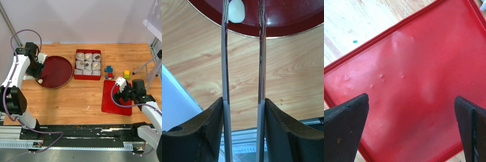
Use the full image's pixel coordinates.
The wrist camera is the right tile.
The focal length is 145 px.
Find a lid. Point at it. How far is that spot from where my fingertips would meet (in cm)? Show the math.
Where the fingertips would meet: pixel (411, 97), depth ≈ 14.9 cm
Lid: pixel (427, 67), depth ≈ 20.8 cm
Forward = object depth - fingertip depth = 20.8 - 14.9 = 5.9 cm
Right of the fingertips ≈ 2.1 cm
Down from the fingertips ≈ -3.6 cm
Straight-line distance = sqrt(forward^2 + right^2 + down^2) = sqrt(5.9^2 + 2.1^2 + (-3.6)^2) = 7.2 cm
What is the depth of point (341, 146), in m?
0.10
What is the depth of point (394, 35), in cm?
20.5
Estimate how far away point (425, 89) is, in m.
0.21
